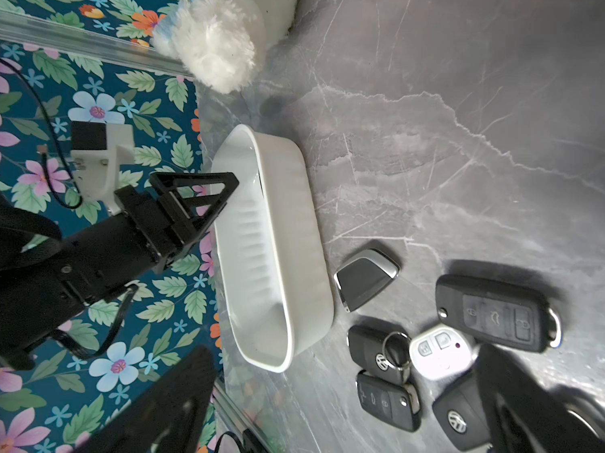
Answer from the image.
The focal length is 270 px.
- Would a rightward swipe starting at the white plush bear, as seen by the camera, head toward the small car key near (505, 314)? Return JSON.
- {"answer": "yes"}
- After rotating this photo by 360 degrees, is the white plush bear to the left or right of the black key fob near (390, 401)? Return JSON.
- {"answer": "left"}
- Seen from the camera, which direction should I sweep my arm to get from the small car key near (505, 314) over to the black key fob: left or right? Return JSON.
- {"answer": "left"}
- Rejecting the object shown lower in the frame, which of the black key fob or the small car key near (505, 314) would be chosen? Return JSON.
- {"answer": "the small car key"}
